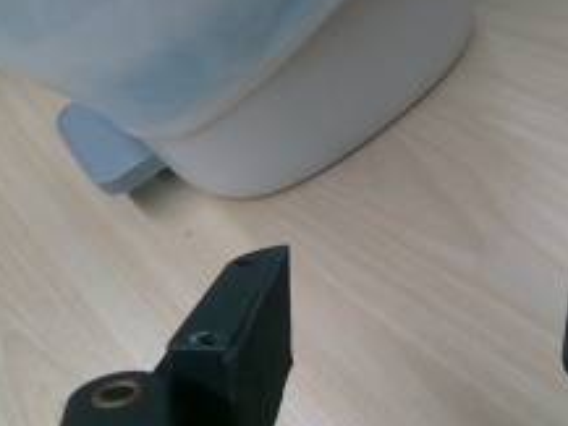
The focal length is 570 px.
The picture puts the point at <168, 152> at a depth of 25.4 centimeters.
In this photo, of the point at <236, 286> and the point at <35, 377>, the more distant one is the point at <35, 377>.
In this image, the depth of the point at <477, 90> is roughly 26.4 centimeters.
